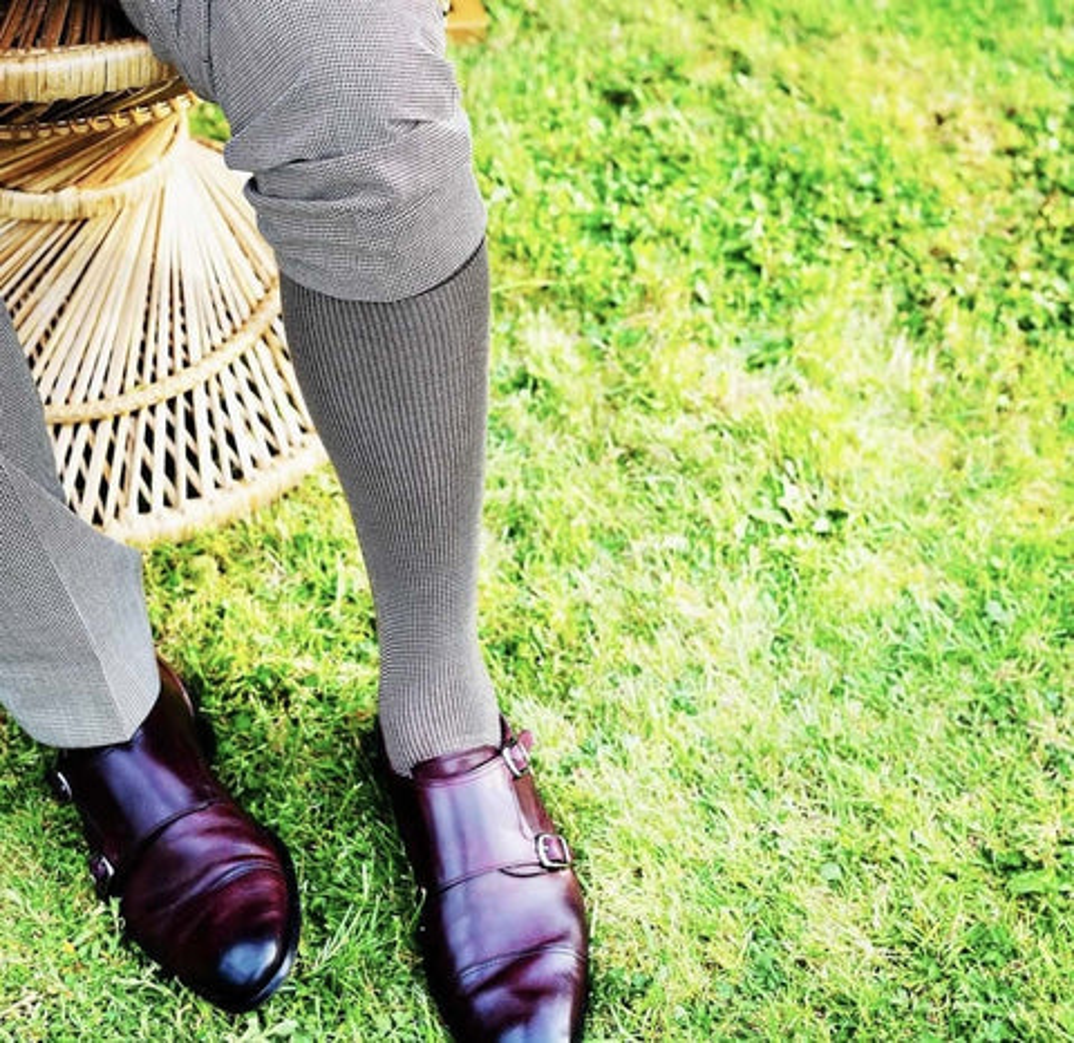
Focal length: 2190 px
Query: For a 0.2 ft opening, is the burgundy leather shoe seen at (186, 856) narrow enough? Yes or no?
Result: no
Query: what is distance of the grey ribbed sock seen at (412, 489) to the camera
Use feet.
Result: ~4.3 ft
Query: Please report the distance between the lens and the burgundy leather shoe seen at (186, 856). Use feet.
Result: ~4.5 ft
